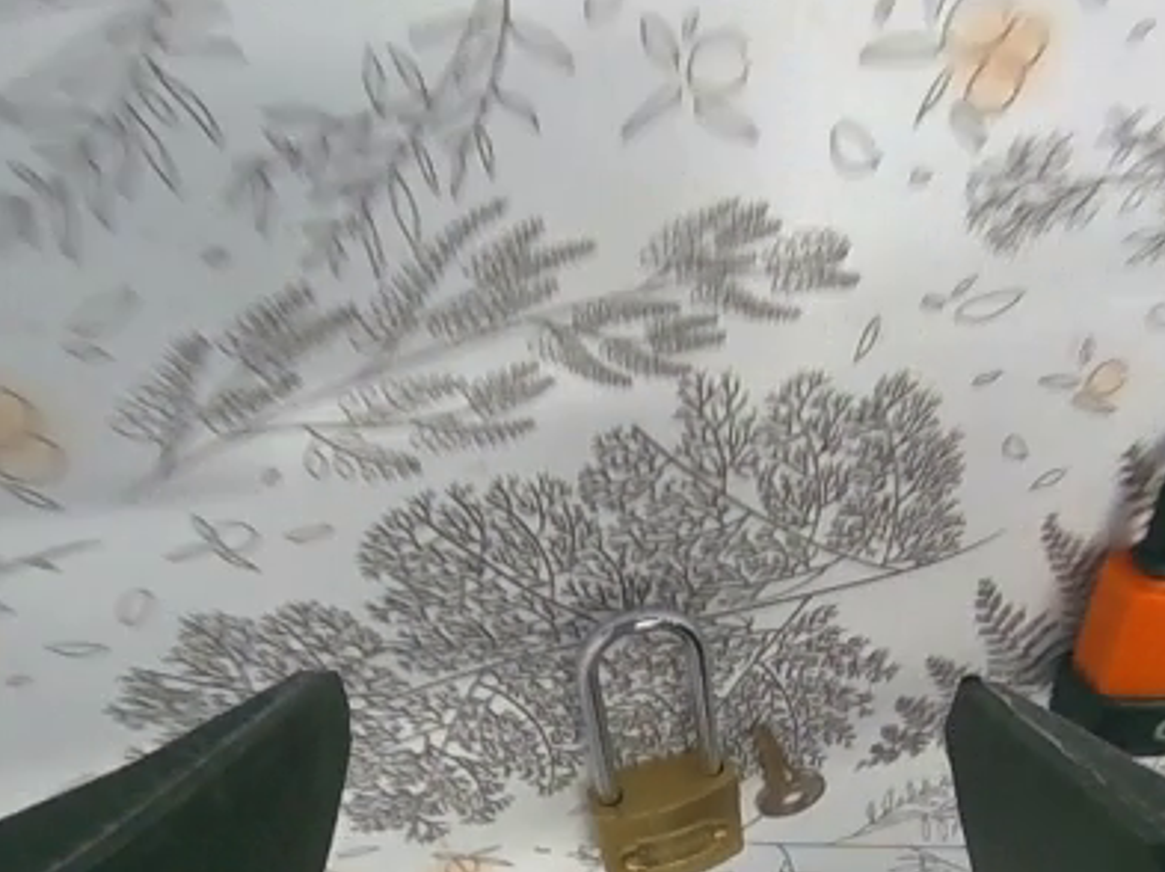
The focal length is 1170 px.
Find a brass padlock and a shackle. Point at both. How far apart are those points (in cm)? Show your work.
Brass padlock: at (665, 811), depth ~ 22.8 cm
Shackle: at (638, 624), depth ~ 20.8 cm
Offset across the image ~ 3.8 cm
Depth offset = 22.8 - 20.8 = 2.0 cm
Straight-line distance = sqrt(offset across the image**2 + depth offset**2) = sqrt(3.8**2 + 2.0**2) = 4.3 cm
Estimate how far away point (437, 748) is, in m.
0.217
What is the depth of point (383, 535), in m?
0.183
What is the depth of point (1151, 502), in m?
0.227
